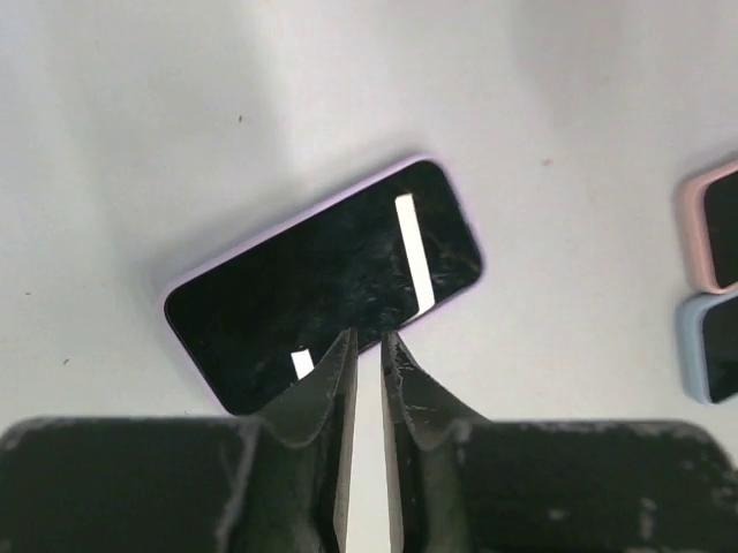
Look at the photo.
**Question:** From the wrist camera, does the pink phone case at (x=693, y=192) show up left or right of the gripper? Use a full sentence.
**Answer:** Horizontally, the pink phone case at (x=693, y=192) is offset from the gripper to the right.

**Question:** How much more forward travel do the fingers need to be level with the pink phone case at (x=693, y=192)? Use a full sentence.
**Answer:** In the gripper's forward direction, the gap from the tips to the pink phone case at (x=693, y=192) measures 12.6 cm.

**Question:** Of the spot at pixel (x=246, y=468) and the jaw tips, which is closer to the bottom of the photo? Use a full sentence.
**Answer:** The spot at pixel (x=246, y=468) is nearer the bottom of the photo than the jaw tips.

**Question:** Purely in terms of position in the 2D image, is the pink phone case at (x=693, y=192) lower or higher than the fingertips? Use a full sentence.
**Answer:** The pink phone case at (x=693, y=192) is higher in the 2D image.

